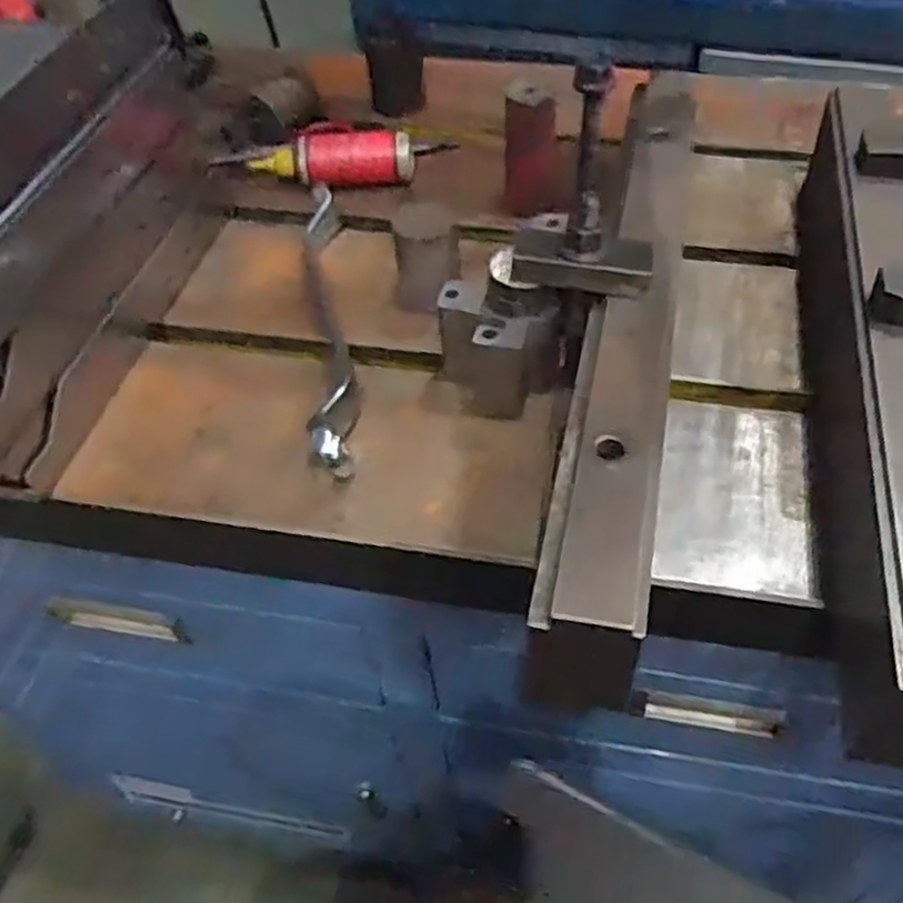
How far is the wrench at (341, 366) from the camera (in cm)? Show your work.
Edges: (326, 187), (335, 477)
Real span across the line of sight: about 20.2 cm
Span in pixels = sqrt((335 - 326)^2 + (477 - 187)^2) = 290 px
Focal length: about 830 px
Depth = focal length * real span / span in pixels = 830 * 20.2 / 290 = 57.8 cm
